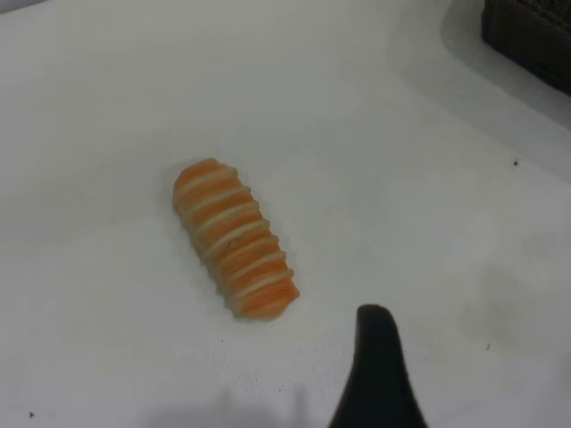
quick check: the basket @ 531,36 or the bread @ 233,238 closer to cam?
The bread

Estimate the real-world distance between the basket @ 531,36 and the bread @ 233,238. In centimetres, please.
35.3 cm

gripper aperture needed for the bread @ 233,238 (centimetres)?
6.6 cm

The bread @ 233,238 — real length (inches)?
5.7 in

